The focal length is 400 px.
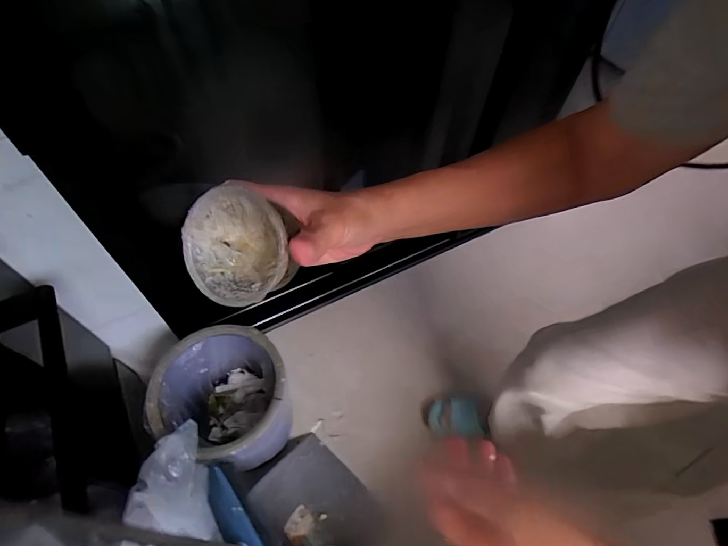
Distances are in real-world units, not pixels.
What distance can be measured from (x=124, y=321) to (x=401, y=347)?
74.5cm

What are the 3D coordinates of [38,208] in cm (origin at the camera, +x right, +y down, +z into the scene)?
(-43.0, -8.6, 53.1)

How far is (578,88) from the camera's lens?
3.578 feet

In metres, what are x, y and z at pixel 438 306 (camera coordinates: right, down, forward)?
(0.234, 0.104, 1.254)

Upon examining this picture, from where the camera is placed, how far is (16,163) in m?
0.470

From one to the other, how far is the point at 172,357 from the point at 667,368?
2.582 feet

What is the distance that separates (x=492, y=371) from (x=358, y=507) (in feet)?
2.007

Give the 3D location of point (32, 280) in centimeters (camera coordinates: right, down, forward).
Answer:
(-50.1, 1.1, 60.7)

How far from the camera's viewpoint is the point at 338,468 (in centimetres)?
92.5

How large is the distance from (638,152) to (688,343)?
0.301 m

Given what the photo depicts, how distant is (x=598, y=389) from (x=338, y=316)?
70.1 cm

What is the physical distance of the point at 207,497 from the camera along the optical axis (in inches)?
23.29

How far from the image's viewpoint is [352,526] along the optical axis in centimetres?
85.8

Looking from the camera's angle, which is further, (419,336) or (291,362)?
(419,336)

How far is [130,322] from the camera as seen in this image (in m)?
0.790

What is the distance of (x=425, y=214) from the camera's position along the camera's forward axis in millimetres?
322

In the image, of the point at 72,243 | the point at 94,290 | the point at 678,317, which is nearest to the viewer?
the point at 678,317

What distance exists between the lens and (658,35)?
24.5cm

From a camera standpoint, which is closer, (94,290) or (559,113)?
(94,290)

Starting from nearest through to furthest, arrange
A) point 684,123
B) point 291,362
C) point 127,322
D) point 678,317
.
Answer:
point 684,123 < point 678,317 < point 127,322 < point 291,362

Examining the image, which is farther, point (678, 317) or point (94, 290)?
point (94, 290)

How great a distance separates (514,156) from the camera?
330mm

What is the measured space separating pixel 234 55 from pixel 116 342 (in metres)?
1.109
